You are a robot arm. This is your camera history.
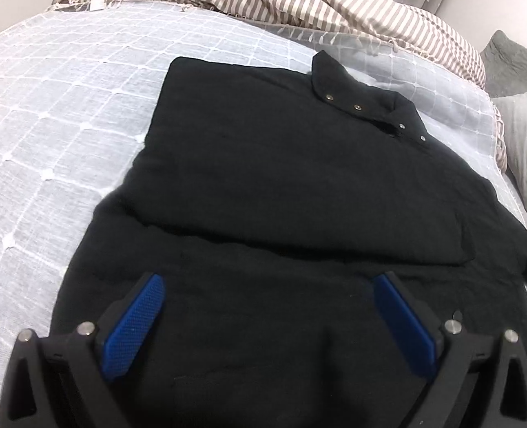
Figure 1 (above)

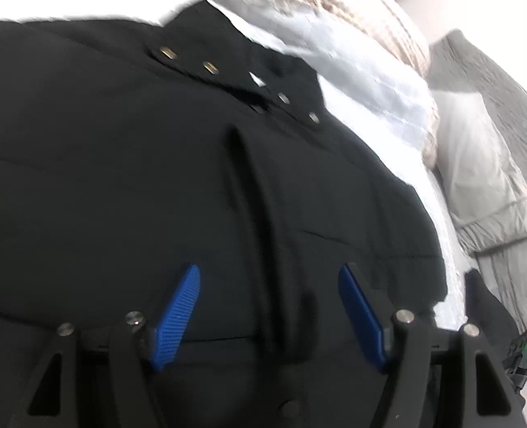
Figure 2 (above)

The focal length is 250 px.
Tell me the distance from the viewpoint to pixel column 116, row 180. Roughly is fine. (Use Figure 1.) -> 0.18 metres
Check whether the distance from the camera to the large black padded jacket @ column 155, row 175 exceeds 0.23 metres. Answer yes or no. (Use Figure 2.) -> no
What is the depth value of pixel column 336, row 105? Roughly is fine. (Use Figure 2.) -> 0.47 metres
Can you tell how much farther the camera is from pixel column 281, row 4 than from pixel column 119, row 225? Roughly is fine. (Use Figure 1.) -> 0.33 metres
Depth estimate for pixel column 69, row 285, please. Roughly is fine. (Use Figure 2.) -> 0.11 metres
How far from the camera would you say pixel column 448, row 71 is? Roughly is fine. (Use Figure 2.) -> 0.99 metres
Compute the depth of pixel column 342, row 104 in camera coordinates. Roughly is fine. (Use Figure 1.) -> 0.35 metres
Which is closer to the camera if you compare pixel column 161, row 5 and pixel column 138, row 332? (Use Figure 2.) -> pixel column 138, row 332
